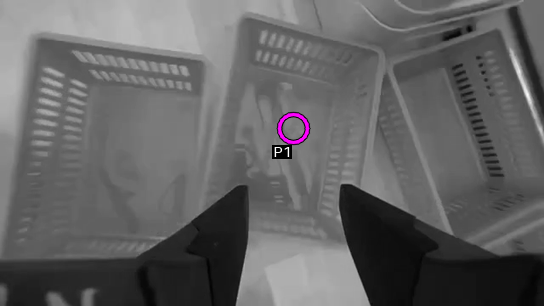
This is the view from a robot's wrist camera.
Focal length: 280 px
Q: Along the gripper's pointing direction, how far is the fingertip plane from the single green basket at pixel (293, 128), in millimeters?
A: 145 millimeters
